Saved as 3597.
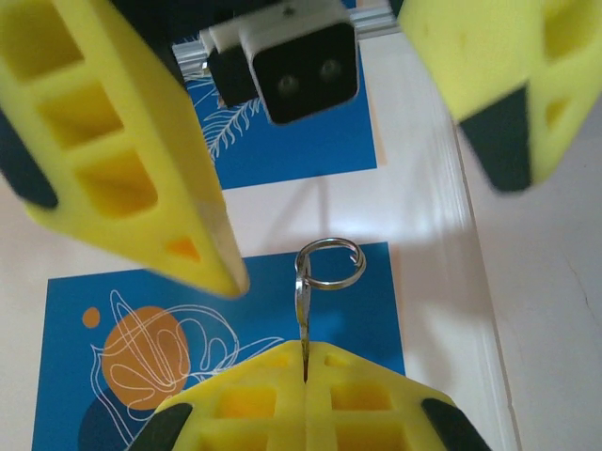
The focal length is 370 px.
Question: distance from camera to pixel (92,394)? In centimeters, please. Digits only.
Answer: 60.5

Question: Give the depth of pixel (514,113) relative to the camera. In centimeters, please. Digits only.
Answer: 7.0

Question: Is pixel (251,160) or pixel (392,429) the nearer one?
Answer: pixel (392,429)

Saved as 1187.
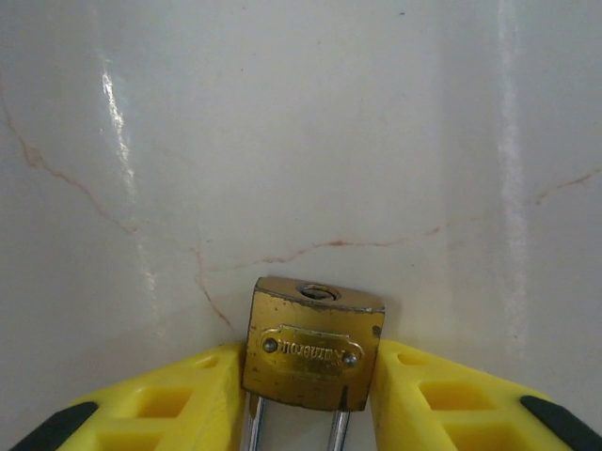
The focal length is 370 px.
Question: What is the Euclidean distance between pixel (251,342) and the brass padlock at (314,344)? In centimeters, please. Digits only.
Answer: 1.4

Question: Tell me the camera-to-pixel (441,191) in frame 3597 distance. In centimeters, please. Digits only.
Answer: 58.0

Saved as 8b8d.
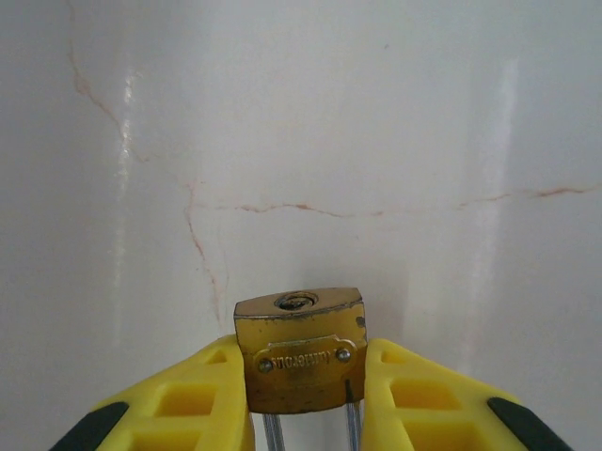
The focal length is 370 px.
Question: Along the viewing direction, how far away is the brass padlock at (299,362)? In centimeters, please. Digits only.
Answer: 8.0

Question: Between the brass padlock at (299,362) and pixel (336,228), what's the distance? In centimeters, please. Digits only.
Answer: 4.4

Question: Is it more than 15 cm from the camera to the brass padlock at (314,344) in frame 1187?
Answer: nope

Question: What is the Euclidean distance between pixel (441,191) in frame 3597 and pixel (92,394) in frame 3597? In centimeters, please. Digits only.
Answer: 65.6

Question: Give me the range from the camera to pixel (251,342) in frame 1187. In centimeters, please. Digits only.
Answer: 8.1

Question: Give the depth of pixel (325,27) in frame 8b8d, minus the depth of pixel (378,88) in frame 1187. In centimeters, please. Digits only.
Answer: 2.5

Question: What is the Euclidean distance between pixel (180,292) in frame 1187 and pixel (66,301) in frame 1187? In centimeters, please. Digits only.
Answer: 3.0

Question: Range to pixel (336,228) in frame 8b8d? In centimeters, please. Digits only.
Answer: 11.2

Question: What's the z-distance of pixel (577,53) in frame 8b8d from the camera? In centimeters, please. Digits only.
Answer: 10.5

